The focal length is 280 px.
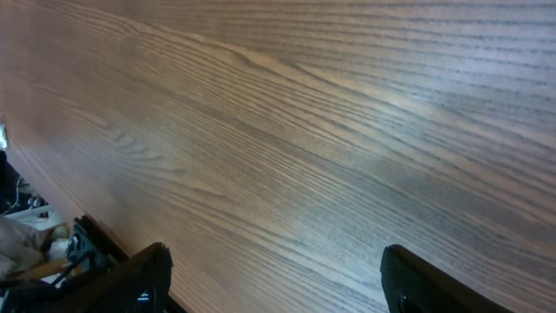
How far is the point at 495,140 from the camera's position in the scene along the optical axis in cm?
19.3

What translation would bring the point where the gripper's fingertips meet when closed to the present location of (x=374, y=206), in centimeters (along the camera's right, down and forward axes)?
(8.6, 0.9, 14.7)

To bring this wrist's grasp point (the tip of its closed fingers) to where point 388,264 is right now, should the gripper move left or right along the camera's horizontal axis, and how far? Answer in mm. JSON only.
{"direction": "right", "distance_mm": 36}

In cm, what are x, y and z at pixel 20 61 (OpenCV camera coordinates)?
(-54.3, -20.0, 59.5)

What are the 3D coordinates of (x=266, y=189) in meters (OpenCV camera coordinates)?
(-0.010, 0.037, 0.300)

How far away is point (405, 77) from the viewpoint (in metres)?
0.217

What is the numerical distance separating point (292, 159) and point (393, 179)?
9.5cm

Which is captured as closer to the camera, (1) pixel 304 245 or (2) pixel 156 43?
(1) pixel 304 245

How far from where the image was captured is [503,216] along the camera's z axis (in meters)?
0.196

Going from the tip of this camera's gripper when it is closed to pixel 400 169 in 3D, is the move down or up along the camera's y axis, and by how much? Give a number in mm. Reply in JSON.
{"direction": "up", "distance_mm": 24}

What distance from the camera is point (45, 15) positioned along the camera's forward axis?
0.506m

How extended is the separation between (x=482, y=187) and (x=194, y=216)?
12.13 inches

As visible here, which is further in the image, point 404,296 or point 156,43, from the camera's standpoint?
point 156,43

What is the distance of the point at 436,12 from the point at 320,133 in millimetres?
126

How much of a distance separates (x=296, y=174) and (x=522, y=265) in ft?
0.597

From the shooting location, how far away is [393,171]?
231 mm

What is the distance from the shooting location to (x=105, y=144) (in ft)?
1.498

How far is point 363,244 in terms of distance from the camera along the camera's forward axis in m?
0.252

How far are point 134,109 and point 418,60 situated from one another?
36.5 centimetres

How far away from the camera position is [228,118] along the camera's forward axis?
31.4 centimetres

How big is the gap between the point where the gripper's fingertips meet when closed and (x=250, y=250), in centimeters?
24.2

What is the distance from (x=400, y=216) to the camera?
0.761ft

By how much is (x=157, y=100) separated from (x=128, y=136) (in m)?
0.090

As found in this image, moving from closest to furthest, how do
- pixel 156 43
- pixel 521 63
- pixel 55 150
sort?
pixel 521 63, pixel 156 43, pixel 55 150

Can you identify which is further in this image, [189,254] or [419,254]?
[189,254]

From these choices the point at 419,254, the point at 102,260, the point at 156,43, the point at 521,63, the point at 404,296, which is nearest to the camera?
the point at 404,296

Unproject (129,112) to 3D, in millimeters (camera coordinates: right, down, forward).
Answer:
(-214, -62, 411)
